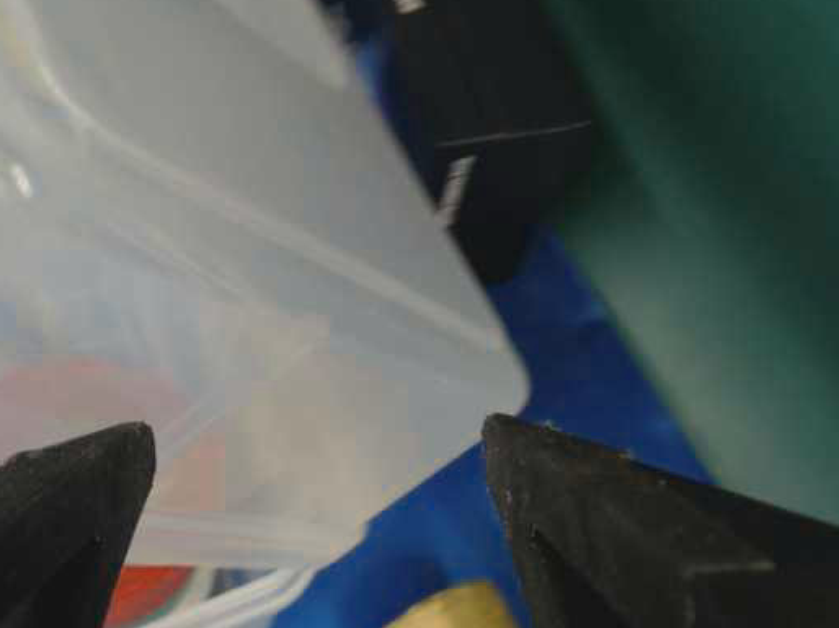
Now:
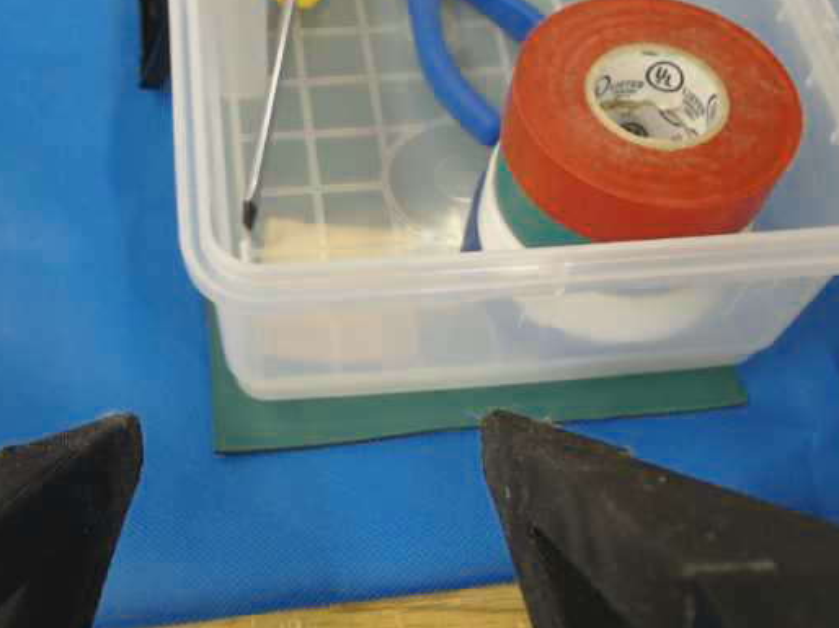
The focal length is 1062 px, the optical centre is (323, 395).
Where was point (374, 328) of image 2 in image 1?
out of view
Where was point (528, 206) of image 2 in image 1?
hidden
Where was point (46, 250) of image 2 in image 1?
out of view
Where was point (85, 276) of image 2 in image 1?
out of view
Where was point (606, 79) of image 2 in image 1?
hidden
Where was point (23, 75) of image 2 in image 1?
out of view
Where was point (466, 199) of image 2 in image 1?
hidden
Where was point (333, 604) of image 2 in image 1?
out of view
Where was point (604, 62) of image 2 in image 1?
hidden
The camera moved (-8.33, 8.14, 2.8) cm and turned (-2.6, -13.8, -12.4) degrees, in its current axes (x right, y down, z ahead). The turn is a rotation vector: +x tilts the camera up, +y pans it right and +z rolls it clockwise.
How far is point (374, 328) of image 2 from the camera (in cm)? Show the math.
In image 1: out of view, so can't triangulate
Depth ≈ 29.2 cm
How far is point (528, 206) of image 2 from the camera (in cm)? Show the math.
In image 1: hidden, so can't triangulate
Depth ≈ 29.4 cm
